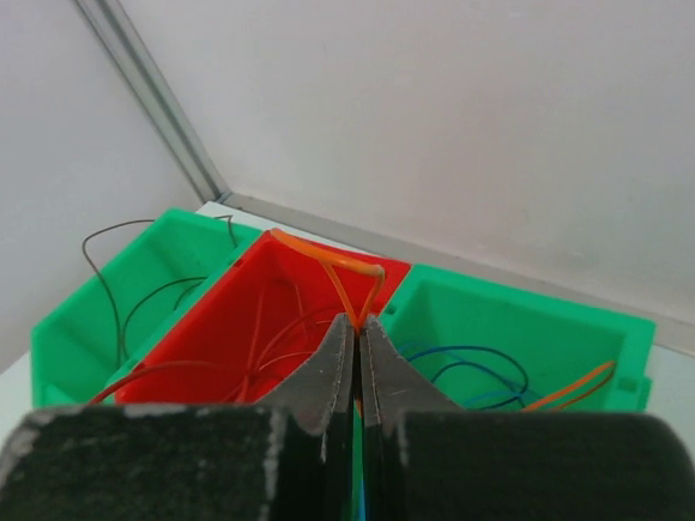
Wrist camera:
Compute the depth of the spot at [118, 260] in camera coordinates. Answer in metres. 0.378m
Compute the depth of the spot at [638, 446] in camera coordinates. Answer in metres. 0.031m
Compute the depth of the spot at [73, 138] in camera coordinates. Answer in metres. 0.481m
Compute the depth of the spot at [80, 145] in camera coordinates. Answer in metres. 0.488m
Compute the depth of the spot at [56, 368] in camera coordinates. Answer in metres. 0.348m
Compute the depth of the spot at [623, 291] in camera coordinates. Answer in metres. 0.300m
